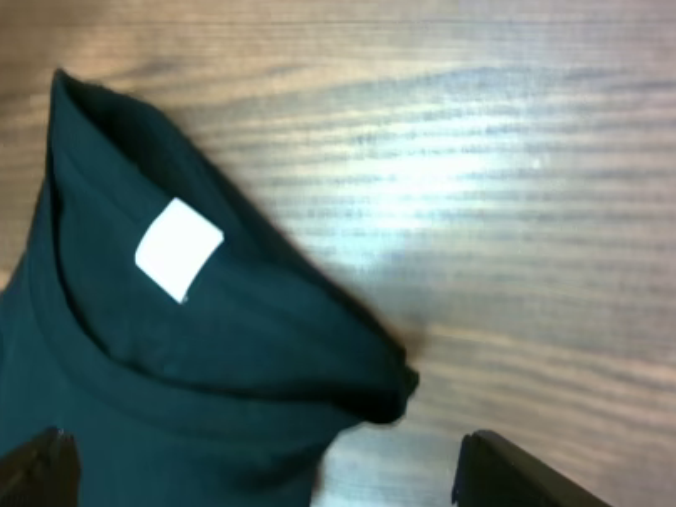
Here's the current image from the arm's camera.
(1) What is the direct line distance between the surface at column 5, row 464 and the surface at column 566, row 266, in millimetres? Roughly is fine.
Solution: 234
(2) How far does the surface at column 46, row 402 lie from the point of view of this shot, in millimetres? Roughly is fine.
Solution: 279
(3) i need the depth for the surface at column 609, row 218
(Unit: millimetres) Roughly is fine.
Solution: 249
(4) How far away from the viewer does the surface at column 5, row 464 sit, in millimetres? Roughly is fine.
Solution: 70
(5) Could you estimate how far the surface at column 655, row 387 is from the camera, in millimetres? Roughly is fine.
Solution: 248
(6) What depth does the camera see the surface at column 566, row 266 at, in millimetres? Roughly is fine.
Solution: 252
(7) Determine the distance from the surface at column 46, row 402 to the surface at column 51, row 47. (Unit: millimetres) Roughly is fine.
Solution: 198
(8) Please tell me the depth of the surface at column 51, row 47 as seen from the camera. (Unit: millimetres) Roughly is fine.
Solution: 286
